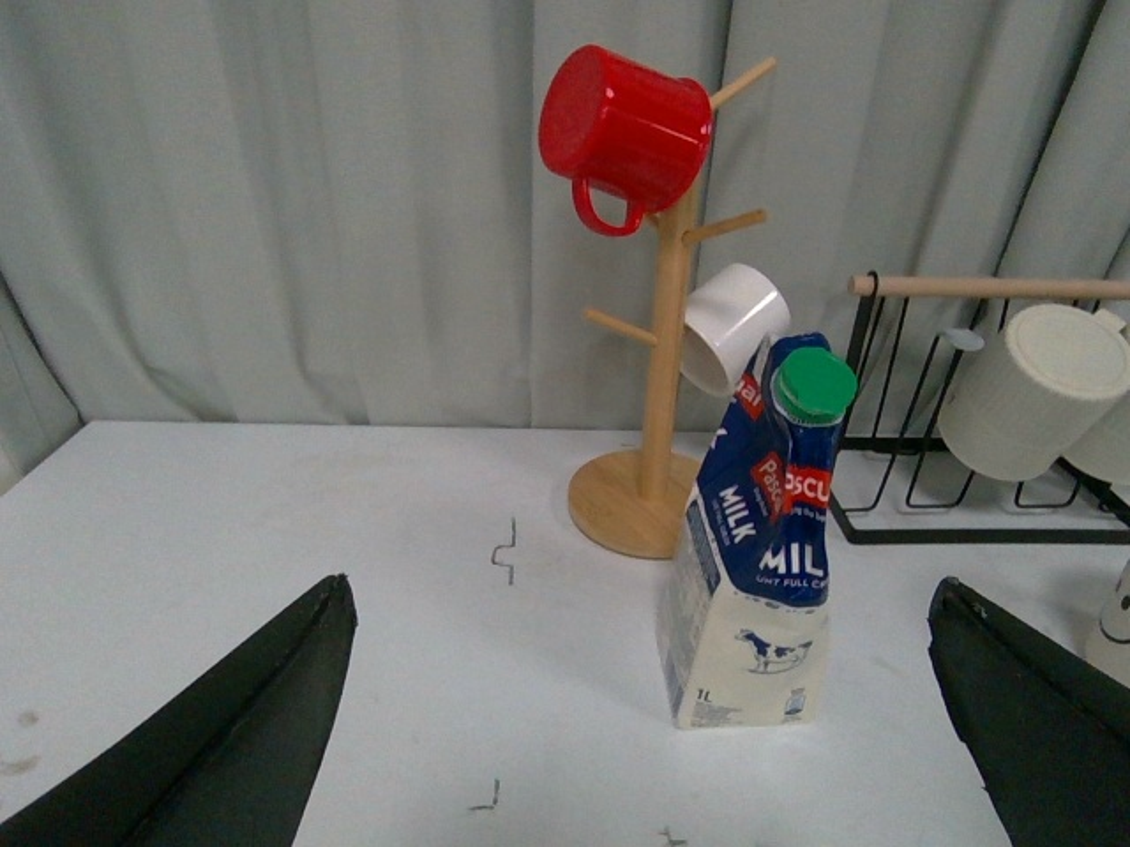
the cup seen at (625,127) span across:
8.9 centimetres
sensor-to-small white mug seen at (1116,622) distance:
39.1 centimetres
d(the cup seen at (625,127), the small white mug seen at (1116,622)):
38.2 centimetres
